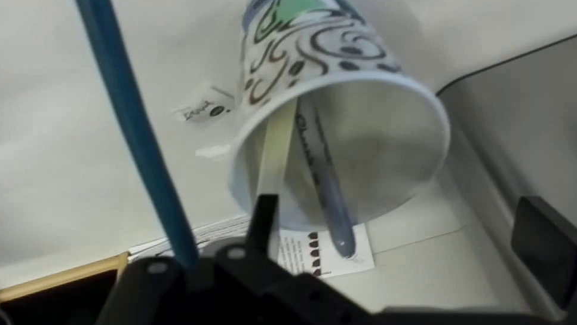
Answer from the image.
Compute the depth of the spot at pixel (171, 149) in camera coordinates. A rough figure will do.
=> 30cm.
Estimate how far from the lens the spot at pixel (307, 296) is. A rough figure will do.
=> 9cm.
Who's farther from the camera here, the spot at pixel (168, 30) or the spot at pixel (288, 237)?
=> The spot at pixel (288, 237).
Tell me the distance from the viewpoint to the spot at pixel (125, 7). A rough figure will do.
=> 22cm.
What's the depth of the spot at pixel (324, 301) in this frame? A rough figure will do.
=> 9cm.
